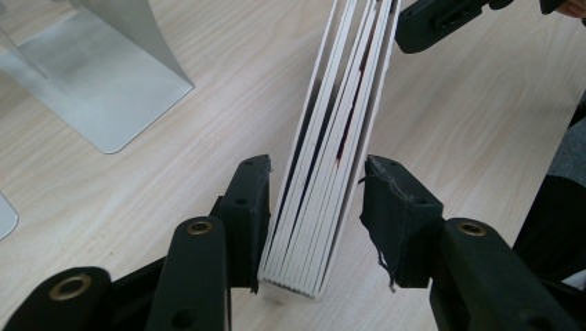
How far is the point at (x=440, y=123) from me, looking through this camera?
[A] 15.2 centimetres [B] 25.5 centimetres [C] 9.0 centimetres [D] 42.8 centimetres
B
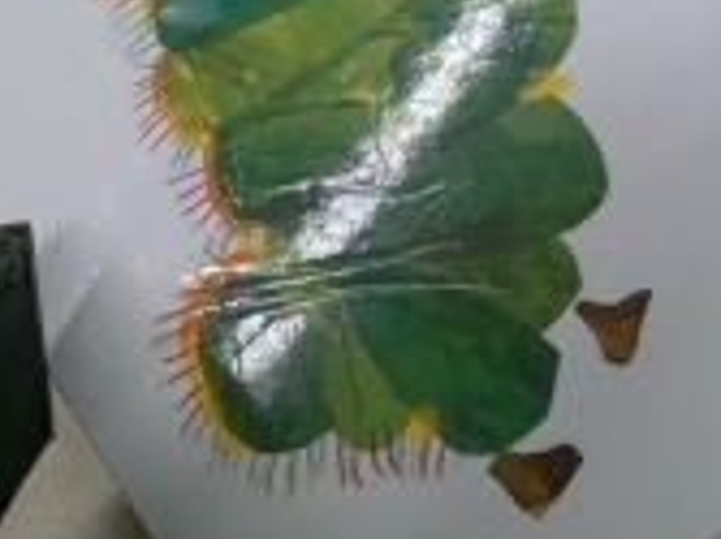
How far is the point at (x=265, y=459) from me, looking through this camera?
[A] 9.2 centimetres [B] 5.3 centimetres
A
